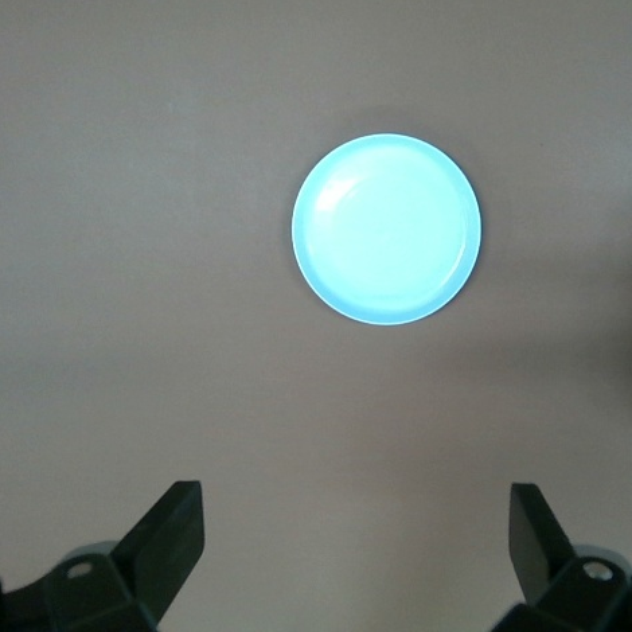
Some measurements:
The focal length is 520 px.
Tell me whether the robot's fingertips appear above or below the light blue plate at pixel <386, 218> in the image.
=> In the image, the robot's fingertips are below the light blue plate at pixel <386, 218>.
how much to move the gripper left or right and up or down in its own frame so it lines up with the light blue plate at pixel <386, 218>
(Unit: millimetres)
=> Go 7 mm right and 127 mm up.
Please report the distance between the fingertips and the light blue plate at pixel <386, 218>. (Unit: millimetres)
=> That's about 389 mm.
